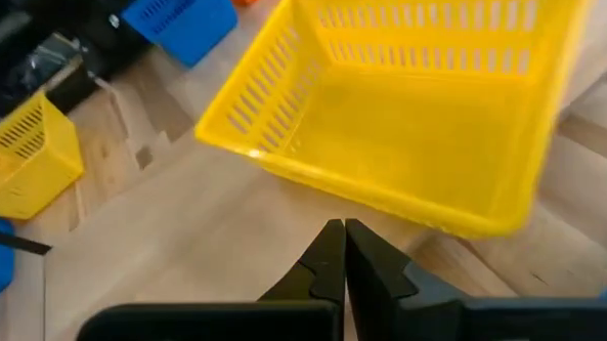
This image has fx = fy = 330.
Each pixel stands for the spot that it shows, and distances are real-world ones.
From pixel (477, 79) to pixel (566, 123) it is 0.059 metres.
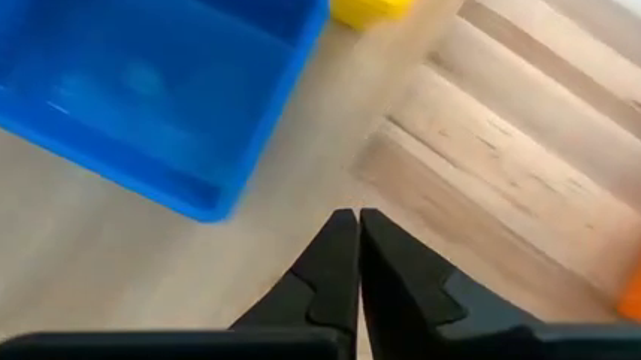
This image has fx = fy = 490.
From pixel (202, 123) to pixel (558, 159) it is 0.227 metres.
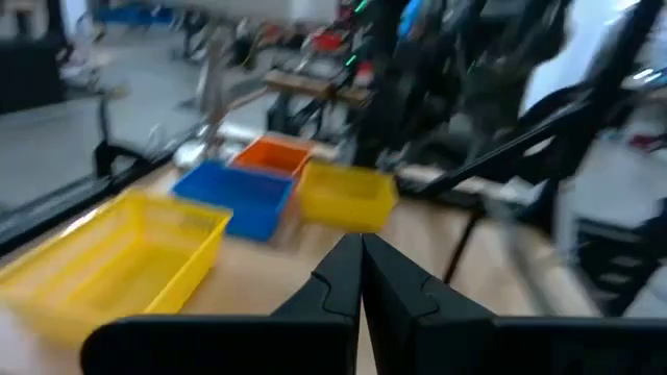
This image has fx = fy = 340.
From pixel (53, 58) to pixel (503, 143) it is 3.590 metres.
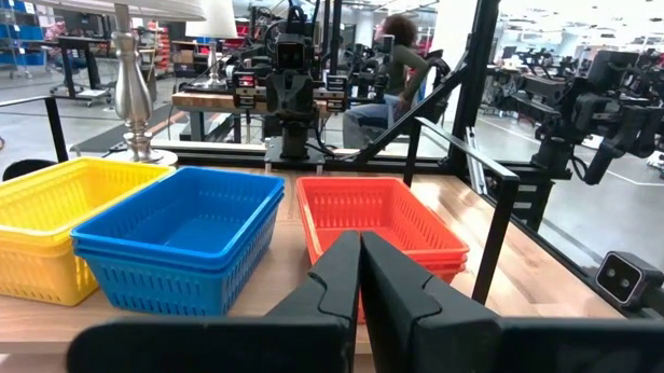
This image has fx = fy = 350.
From pixel (111, 300) to pixel (326, 144) it is 0.583 metres.
